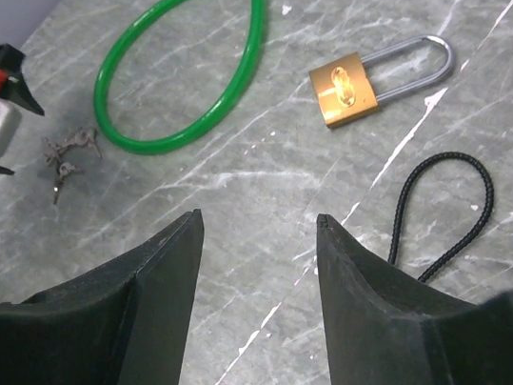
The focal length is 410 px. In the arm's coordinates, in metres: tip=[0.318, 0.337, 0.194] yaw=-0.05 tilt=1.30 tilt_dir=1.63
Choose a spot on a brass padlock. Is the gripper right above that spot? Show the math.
Brass padlock: pixel (345, 93)
Where the gripper would land: (356, 286)
Error right in the picture ≈ 0.007 m (measured in the arm's xy plane; from this camera angle, the point appears left of the landing spot)
Error up in the picture ≈ 0.152 m
Picture right, in the arm's axes = (cos(yaw), sin(yaw)) = (cos(-0.05), sin(-0.05)) = (0.999, -0.050)
Picture up, in the arm's axes = (-sin(yaw), cos(yaw)) = (0.050, 0.999)
Move = error right × picture right + error up × picture up = 0.007 × (0.999, -0.050) + 0.152 × (0.050, 0.999) = (0.015, 0.151) m
Target = tip + move = (0.318, 0.337) + (0.015, 0.151) = (0.333, 0.488) m
Length of the move = √(0.015² + 0.151²) = 0.152 m
Lined up (within 0.02 m)? 0.152 ≥ 0.02, so no
